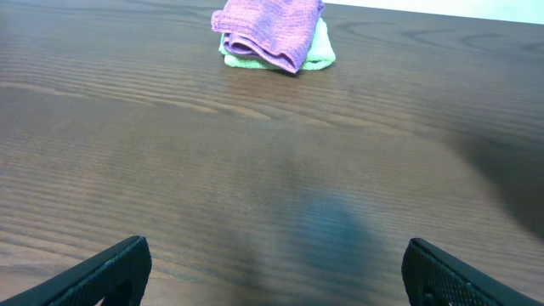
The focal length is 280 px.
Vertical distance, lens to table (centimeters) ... 21.4
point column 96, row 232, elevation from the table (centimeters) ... 0.0
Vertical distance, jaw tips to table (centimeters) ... 11.9
